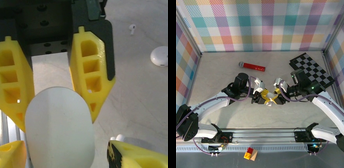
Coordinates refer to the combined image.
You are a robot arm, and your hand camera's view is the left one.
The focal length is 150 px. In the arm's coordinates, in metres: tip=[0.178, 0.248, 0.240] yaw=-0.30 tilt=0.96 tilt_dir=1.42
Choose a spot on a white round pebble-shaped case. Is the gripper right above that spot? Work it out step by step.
White round pebble-shaped case: at (163, 56)
Where the gripper would land: (66, 148)
Gap right in the image ≈ 0.178 m
Gap up in the image ≈ 0.212 m
Image right, in the arm's axes = (cos(yaw), sin(yaw)) = (cos(-0.30), sin(-0.30)) = (0.955, -0.296)
Image up, in the arm's axes = (-sin(yaw), cos(yaw)) = (0.296, 0.955)
Move = gap right × image right + gap up × image up = 0.178 × (0.955, -0.296) + 0.212 × (0.296, 0.955) = (0.233, 0.150) m
Goal = tip + move = (0.178, 0.248) + (0.233, 0.150) = (0.411, 0.398) m
Distance to move = √(0.233² + 0.150²) = 0.277 m
Lined up (within 0.02 m)? 0.277 ≥ 0.02, so no
